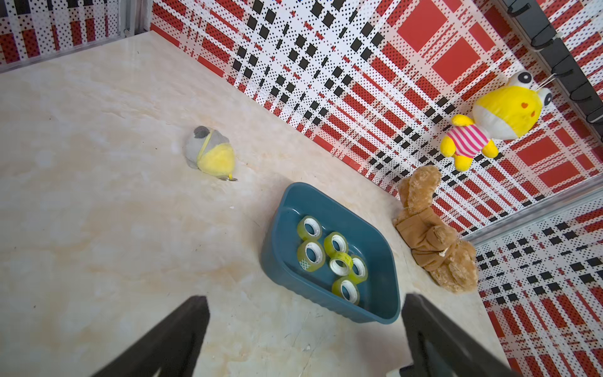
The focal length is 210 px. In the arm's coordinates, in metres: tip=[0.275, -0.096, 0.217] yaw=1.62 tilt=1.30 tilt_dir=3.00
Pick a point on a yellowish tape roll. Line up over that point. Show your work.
Yellowish tape roll: pixel (308, 220)
Spot straight below the gripper: (193, 362)
Gap right in the picture ≈ 0.137 m
Gap up in the picture ≈ 0.208 m
Picture right, in the arm's axes = (cos(yaw), sin(yaw)) = (cos(1.62), sin(1.62)) = (-0.049, 0.999)
Picture up, in the arm's axes = (-sin(yaw), cos(yaw)) = (-0.999, -0.049)
Move = gap right * picture right + gap up * picture up = 0.137 * (-0.049, 0.999) + 0.208 * (-0.999, -0.049) = (-0.215, 0.127) m
Goal = tip + move = (0.275, -0.096) + (-0.215, 0.127) = (0.060, 0.031) m
Length of the move = sqrt((-0.215)^2 + 0.127^2) = 0.250 m
Lined up already (within 0.02 m)? 0.250 >= 0.02, so no
